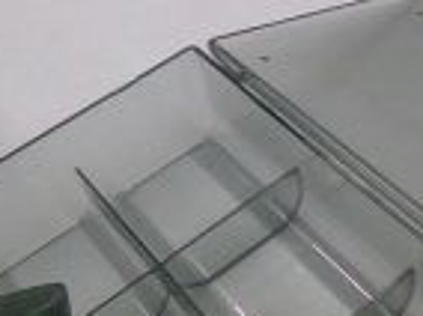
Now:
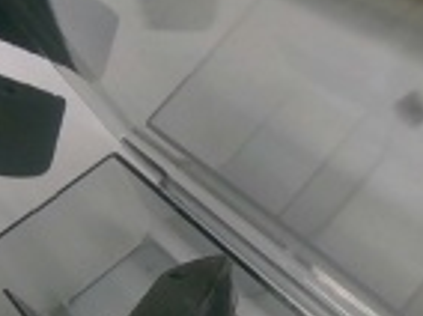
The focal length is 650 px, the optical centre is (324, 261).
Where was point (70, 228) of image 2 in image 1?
[143, 115]
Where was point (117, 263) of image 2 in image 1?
[177, 158]
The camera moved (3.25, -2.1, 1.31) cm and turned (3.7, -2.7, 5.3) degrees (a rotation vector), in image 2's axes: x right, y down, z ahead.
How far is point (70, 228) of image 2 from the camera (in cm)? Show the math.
Same point in image 1: (143, 115)
Lens distortion: small
Corrected for the turn = (143, 115) rotated by (-3.7, 2.7, -5.3) degrees = (167, 175)
Parallax in x = 167 - 70 = 97 px
Pixels from centre = 167 - 324 = -157 px
Depth = (focal length × move right - pixels from centre × move ahead) / parallax = (650 × 3.25 - (-157) × 1.31) / 97 = (2112.5 - (-205.67)) / 97 = 2318.17 / 97 = 23.9 cm
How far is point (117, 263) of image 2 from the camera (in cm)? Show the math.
Same point in image 1: (177, 158)
Lens distortion: small
Corrected for the turn = (177, 158) rotated by (-3.7, 2.7, -5.3) degrees = (203, 214)
Parallax in x = 203 - 117 = 86 px
Pixels from centre = 203 - 324 = -121 px
Depth = (focal length × move right - pixels from centre × move ahead) / parallax = (650 × 3.25 - (-121) × 1.31) / 86 = (2112.5 - (-158.51)) / 86 = 2271.01 / 86 = 26.4 cm
